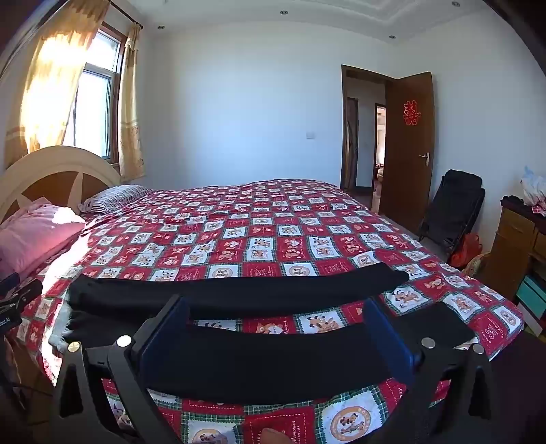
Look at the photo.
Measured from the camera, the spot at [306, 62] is 1.93 m away.
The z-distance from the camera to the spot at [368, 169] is 4.10 m.
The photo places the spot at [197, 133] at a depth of 2.17 m.
